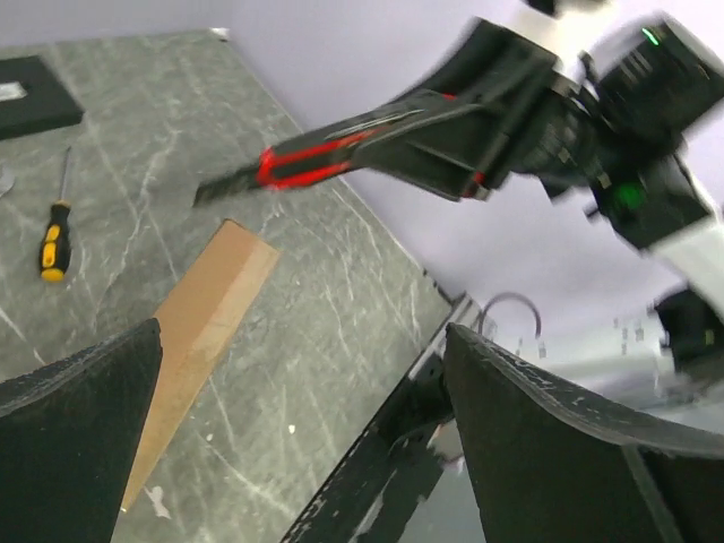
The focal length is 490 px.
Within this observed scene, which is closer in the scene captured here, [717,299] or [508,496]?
[508,496]

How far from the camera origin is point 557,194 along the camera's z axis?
1.303ft

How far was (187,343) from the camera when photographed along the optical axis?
1.197ft

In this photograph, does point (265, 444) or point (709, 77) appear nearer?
point (709, 77)

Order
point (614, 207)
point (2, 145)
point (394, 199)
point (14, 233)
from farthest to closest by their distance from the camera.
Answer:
point (394, 199) → point (2, 145) → point (14, 233) → point (614, 207)

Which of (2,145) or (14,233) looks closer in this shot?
(14,233)

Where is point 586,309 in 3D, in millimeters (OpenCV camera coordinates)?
(383, 65, 868)

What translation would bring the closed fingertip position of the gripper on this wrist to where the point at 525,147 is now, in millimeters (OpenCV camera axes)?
(121, -97, 169)

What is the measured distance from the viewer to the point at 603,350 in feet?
1.976

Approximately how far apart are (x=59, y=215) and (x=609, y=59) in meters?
0.543

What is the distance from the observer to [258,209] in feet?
2.446

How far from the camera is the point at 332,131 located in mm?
296

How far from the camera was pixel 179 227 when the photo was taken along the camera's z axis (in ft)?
2.093

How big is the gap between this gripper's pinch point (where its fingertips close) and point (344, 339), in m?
0.578

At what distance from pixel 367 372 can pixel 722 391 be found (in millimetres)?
520

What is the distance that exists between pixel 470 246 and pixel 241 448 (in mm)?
561

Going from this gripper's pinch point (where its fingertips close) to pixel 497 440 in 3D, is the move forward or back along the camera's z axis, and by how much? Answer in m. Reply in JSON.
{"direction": "back", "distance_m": 0.041}

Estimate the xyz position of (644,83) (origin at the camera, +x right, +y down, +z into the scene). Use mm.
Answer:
(175, -117, 318)

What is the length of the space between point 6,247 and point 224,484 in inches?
13.58

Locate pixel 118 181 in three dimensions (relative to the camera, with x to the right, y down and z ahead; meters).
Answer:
(-0.319, -0.118, 0.614)

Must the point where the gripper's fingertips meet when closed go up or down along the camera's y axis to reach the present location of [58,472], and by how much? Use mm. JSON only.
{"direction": "down", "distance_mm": 20}

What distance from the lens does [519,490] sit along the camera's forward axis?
0.313 ft

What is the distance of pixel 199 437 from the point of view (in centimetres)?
51.8

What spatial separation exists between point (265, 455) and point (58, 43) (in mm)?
642

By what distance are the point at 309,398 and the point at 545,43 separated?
0.483m

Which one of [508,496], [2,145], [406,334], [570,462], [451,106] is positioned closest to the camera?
[570,462]

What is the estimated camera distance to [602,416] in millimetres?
83
